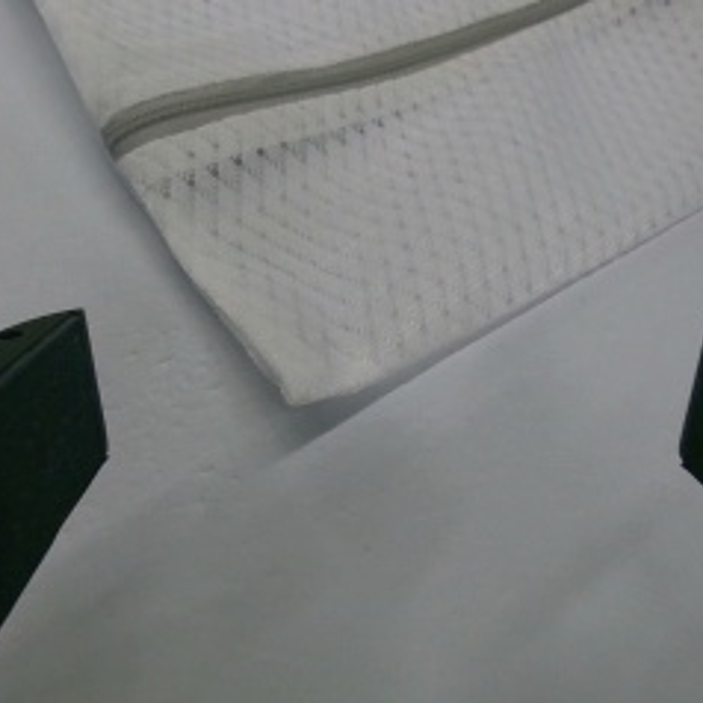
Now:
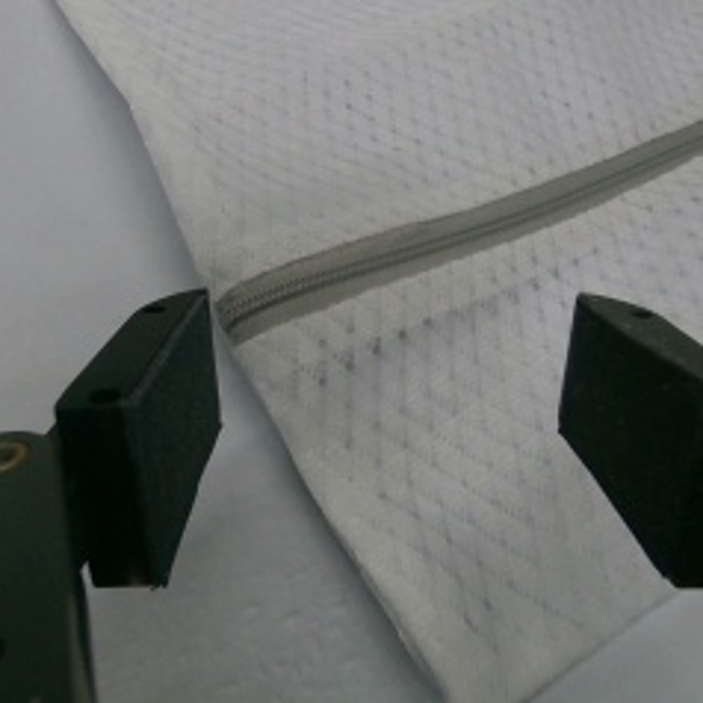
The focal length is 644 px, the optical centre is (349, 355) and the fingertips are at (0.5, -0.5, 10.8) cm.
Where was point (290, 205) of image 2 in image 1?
[166, 56]
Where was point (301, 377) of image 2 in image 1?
[172, 179]
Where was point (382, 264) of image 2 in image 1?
[244, 98]
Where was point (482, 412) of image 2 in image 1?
[330, 213]
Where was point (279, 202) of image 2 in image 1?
[155, 54]
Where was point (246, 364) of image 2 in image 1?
[127, 172]
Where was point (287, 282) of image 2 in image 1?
[161, 107]
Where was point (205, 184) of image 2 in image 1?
[92, 41]
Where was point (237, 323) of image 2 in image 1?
[119, 141]
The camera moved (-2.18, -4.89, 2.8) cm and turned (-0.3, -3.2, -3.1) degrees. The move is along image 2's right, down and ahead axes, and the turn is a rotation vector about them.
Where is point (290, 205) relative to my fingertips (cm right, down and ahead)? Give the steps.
In image 1: (166, 56)
Lens distortion: small
Corrected for the turn = (166, 56) rotated by (0.3, 3.2, 3.1) degrees = (220, 48)
Shift in y = 48 - 205 = -157 px
Pixels from centre = 48 - 355 = -307 px
Depth = (focal length * move down - pixels from centre * move ahead) / shift = (644 * (-4.89) - (-307) * 2.8) / (-157) = (-3149.16 - (-859.6)) / (-157) = -2289.56 / (-157) = 14.6 cm
Right of the camera = (x - centre x) * depth / focal length = (290 - 349) * 14.6 / 644 = -1.3 cm
Down from the camera = (y - centre y) * depth / focal length = (205 - 355) * 14.6 / 644 = -3.4 cm
Offset = (right, down, depth) - fingertips = (-1.3, -3.4, 14.6) - (0.5, -0.5, 10.8) = (-1.8, -2.9, 3.8) cm
Between the fingers? no
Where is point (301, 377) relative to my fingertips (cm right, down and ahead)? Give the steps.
In image 1: (172, 179)
Lens distortion: small
Corrected for the turn = (172, 179) rotated by (0.3, 3.2, 3.1) degrees = (220, 169)
Shift in y = 169 - 377 = -208 px
Pixels from centre = 169 - 355 = -186 px
Depth = (focal length * move down - pixels from centre * move ahead) / shift = (644 * (-4.89) - (-186) * 2.8) / (-208) = (-3149.16 - (-520.8)) / (-208) = -2628.36 / (-208) = 12.6 cm
Right of the camera = (x - centre x) * depth / focal length = (301 - 349) * 12.6 / 644 = -0.9 cm
Down from the camera = (y - centre y) * depth / focal length = (377 - 355) * 12.6 / 644 = 0.4 cm
Offset = (right, down, depth) - fingertips = (-0.9, 0.4, 12.6) - (0.5, -0.5, 10.8) = (-1.4, 0.9, 1.8) cm
Between the fingers? maybe
